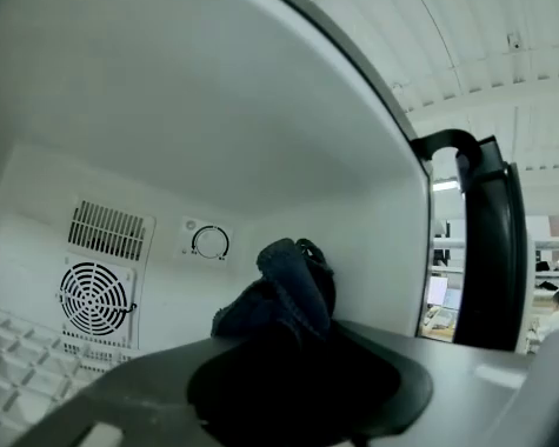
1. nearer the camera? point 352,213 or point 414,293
Point 414,293.
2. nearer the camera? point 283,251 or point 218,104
Point 218,104.
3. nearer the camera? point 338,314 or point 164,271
Point 338,314.
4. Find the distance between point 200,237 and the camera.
Approx. 213 millimetres.
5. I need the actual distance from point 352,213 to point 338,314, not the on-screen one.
Approx. 69 millimetres.
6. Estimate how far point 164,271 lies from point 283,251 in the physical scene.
Approx. 168 millimetres.
